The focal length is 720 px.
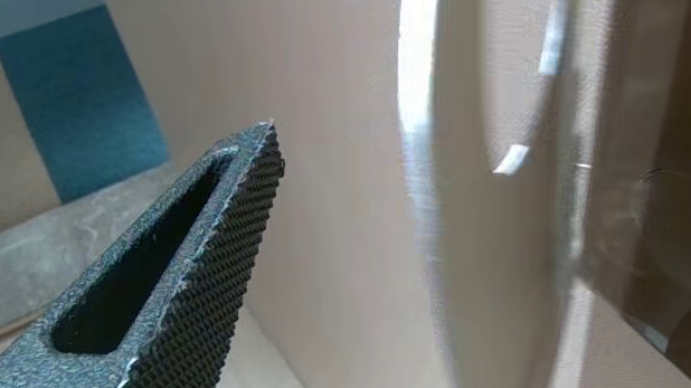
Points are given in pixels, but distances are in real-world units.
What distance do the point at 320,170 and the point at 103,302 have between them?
1.291 feet

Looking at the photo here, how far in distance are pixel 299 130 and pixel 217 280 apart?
393 millimetres

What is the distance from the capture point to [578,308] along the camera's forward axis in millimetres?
260

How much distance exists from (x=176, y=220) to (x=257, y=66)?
0.413 metres

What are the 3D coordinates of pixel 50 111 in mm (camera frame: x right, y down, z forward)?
(-625, -181, 1728)

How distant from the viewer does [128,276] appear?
3.63 inches

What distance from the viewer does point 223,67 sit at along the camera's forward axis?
0.590 meters

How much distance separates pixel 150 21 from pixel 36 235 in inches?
31.88

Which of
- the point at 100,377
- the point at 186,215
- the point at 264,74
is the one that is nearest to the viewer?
the point at 100,377

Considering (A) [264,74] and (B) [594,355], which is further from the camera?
(A) [264,74]

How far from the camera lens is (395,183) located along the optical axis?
1.226 feet

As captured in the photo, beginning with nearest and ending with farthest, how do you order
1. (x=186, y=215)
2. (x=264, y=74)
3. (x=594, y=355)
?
(x=186, y=215)
(x=594, y=355)
(x=264, y=74)

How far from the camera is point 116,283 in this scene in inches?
3.58

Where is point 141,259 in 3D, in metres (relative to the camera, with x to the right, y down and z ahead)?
(-0.024, 0.008, 0.094)

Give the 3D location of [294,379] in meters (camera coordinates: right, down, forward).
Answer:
(-0.074, 0.293, 1.182)

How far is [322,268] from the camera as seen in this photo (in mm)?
621

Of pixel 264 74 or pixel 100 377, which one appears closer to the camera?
pixel 100 377

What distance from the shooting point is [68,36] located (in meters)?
1.928

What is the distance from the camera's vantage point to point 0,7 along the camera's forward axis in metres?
2.056

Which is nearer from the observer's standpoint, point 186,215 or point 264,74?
point 186,215

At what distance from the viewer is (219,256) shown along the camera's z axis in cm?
9.9

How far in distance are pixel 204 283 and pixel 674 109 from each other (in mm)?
109
